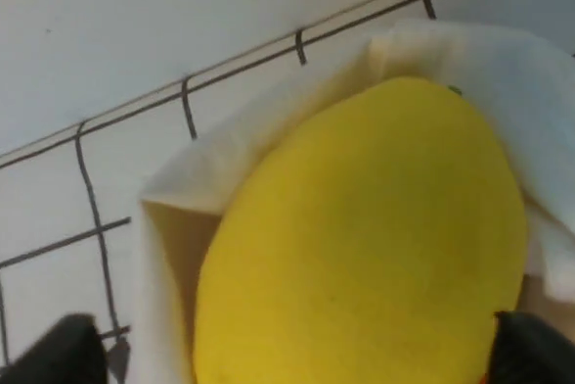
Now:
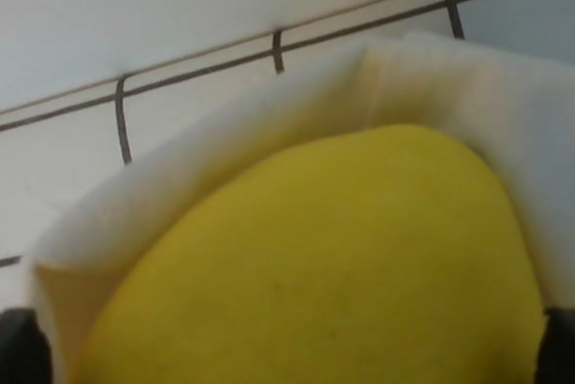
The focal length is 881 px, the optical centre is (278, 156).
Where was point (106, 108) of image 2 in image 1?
[175, 102]
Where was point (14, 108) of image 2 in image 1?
[105, 111]
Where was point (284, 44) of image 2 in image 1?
[304, 40]
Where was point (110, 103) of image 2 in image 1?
[178, 99]
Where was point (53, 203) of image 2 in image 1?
[143, 177]
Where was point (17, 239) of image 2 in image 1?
[118, 208]
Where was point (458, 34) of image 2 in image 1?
[432, 16]
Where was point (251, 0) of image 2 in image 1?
[276, 9]
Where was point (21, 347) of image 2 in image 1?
on the gripper
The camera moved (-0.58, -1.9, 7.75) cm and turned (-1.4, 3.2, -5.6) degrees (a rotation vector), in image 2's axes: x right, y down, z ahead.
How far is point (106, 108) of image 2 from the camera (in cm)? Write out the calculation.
Match in image 1: (175, 102)
Lens distortion: small
Corrected for the turn = (175, 102) rotated by (1.4, -3.2, 5.6) degrees = (131, 68)
Shift in y = 68 - 108 = -40 px
Pixels from centre = 68 - 156 = -88 px
Depth = (focal length × move down - pixels from centre × move ahead) / shift = (881 × (-1.9) - (-88) × 7.75) / (-40) = (-1673.9 - (-682)) / (-40) = -991.9 / (-40) = 24.8 cm
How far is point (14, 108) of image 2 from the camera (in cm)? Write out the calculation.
Match in image 1: (105, 111)
Lens distortion: small
Corrected for the turn = (105, 111) rotated by (1.4, -3.2, 5.6) degrees = (59, 69)
Shift in x = 59 - 14 = 45 px
Pixels from centre = 59 - 278 = -219 px
Depth = (focal length × move right - pixels from centre × move ahead) / shift = (881 × (-0.58) - (-219) × 7.75) / 45 = (-510.98 - (-1697.25)) / 45 = 1186.27 / 45 = 26.4 cm
